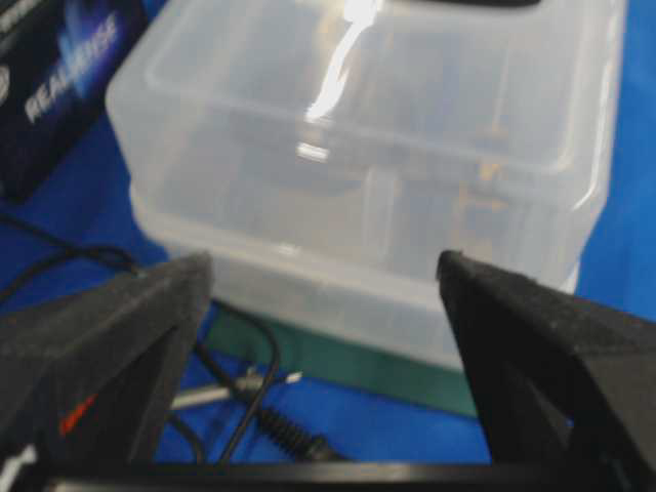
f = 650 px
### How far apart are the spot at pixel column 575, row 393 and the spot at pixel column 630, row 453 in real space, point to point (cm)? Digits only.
1.0

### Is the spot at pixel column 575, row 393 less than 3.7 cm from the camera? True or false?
False.

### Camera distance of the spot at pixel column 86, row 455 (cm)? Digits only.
12.2

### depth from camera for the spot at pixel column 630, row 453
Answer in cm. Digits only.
8.6

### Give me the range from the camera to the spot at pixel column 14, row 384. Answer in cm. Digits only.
9.0

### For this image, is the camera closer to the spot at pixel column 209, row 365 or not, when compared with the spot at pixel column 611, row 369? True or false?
False.

